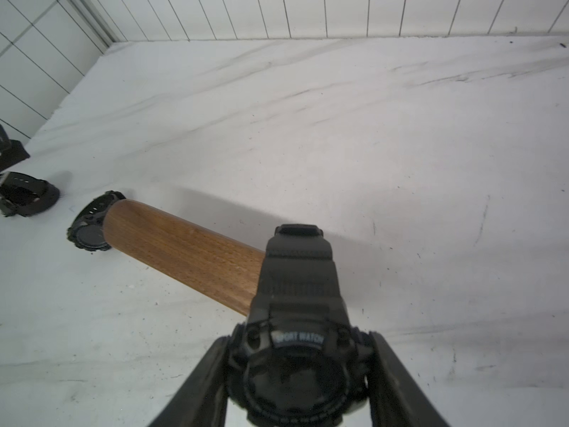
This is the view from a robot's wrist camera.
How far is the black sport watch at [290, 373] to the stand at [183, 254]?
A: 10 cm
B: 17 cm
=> B
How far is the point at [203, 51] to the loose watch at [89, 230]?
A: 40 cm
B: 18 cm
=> A
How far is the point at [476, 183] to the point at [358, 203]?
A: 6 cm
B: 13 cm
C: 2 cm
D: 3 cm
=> B
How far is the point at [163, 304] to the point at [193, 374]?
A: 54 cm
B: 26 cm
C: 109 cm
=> B
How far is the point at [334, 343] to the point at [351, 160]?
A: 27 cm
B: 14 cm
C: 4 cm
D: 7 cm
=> A
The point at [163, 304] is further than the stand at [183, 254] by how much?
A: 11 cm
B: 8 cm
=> B
